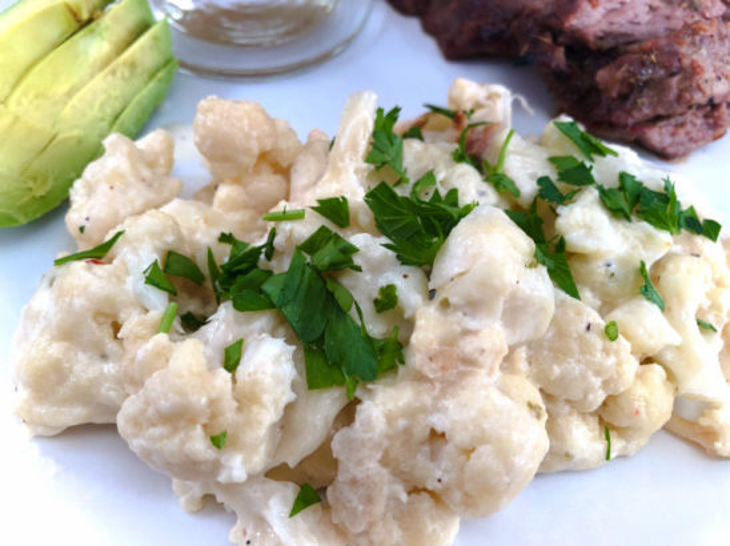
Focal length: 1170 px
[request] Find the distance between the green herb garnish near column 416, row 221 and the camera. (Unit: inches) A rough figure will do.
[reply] 8 in from the camera.
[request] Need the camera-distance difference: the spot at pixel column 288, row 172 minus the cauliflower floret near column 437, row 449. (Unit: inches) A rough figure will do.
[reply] 2 in more distance.
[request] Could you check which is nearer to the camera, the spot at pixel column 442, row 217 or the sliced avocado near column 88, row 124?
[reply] The closer one is the spot at pixel column 442, row 217.
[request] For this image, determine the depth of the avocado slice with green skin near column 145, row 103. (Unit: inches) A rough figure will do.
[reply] 11 in from the camera.
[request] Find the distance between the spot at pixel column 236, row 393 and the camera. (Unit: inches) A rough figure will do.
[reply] The depth is 8 in.
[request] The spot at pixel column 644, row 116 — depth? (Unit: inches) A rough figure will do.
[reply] I'd say 11 in.
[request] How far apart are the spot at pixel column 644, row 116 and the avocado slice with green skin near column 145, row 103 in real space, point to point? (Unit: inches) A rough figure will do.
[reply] I'd say 5 in.
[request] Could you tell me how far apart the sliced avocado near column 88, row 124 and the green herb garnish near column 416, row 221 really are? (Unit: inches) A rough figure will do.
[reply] Approximately 3 in.
